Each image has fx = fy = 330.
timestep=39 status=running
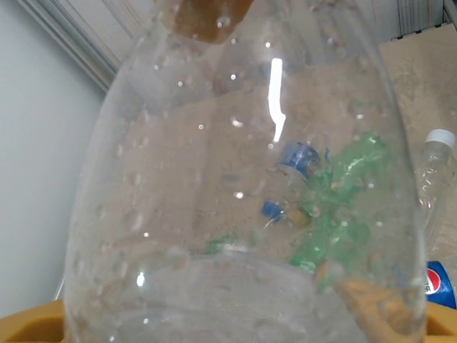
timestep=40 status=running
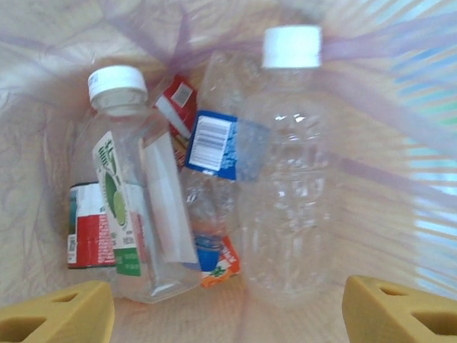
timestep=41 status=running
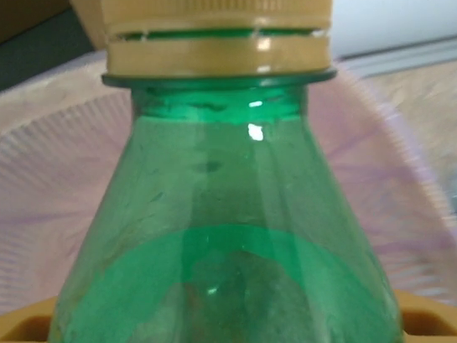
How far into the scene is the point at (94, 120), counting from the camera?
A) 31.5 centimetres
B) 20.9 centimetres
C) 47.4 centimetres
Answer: B
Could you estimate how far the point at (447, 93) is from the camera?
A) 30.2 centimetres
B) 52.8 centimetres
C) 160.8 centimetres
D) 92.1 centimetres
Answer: B
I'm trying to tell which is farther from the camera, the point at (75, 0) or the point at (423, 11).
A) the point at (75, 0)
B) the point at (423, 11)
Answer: B
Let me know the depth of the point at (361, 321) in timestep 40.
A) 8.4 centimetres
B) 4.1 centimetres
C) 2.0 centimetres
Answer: A
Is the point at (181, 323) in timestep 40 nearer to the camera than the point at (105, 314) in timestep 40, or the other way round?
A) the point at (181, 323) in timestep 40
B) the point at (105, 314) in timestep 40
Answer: B
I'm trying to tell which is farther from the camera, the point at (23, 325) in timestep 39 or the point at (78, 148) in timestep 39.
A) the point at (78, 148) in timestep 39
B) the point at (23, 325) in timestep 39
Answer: A
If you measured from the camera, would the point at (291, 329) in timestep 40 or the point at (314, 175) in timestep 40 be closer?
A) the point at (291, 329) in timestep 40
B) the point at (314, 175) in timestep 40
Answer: B
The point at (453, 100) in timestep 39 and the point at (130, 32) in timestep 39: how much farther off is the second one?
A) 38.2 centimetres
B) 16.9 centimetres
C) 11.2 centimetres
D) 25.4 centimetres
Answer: D
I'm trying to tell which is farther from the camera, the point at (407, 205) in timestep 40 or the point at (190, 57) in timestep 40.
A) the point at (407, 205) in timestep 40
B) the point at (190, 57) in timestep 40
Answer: B
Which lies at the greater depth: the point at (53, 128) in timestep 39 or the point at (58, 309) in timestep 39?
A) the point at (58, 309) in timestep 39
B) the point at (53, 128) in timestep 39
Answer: B
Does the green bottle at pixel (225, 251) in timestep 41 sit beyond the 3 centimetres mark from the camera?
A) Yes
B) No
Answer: A
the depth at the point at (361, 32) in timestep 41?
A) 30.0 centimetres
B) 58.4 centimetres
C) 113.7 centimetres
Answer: B
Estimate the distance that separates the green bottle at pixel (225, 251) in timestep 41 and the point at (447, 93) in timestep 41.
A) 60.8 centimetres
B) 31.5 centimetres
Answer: A
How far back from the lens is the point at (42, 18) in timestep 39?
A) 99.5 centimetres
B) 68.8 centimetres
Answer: B
